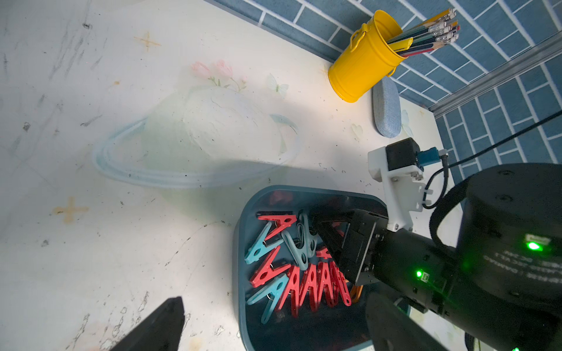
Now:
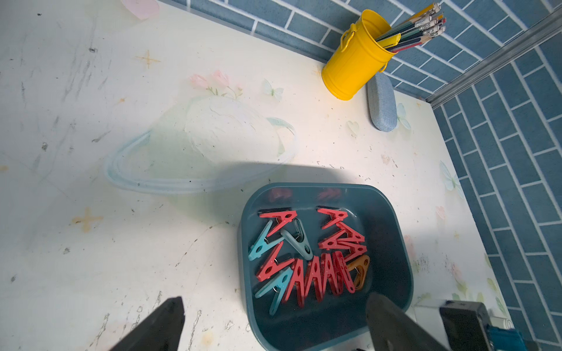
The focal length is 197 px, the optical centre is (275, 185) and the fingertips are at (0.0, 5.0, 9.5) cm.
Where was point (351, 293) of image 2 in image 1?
[347, 306]
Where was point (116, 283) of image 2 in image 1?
[99, 281]
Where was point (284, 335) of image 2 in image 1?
[274, 345]
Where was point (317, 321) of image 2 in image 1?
[310, 333]
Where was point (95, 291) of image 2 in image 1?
[75, 289]
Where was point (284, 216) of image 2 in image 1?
[283, 220]
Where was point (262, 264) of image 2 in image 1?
[258, 269]
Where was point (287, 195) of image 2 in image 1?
[287, 199]
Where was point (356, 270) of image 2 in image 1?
[353, 282]
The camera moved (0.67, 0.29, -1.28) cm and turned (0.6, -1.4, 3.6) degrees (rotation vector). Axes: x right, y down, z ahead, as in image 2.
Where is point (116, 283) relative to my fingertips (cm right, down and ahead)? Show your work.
Match in image 1: (99, 281)
Lens distortion: small
With the camera's turn undone = (99, 281) rotated by (-0.6, 1.4, -3.6) degrees = (113, 292)
Parallax in y = 292 − 283 = 9 px, too small to triangulate
Estimated depth ≈ 19.6 cm
Right of the camera ≈ -15.8 cm
Down from the camera ≈ 9.1 cm
From the fingertips = (right, down, depth) − fingertips = (-15.8, 9.1, 19.6) − (0.0, 5.0, 9.5) = (-15.8, 4.1, 10.1) cm
Between the fingers? no
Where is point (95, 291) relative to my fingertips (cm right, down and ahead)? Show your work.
Match in image 1: (75, 289)
Lens distortion: small, but non-square pixels can throw off triangulation
Estimated depth ≈ 18.8 cm
Right of the camera ≈ -17.3 cm
Down from the camera ≈ 9.5 cm
From the fingertips = (right, down, depth) − fingertips = (-17.3, 9.5, 18.8) − (0.0, 5.0, 9.5) = (-17.3, 4.5, 9.3) cm
Between the fingers? no
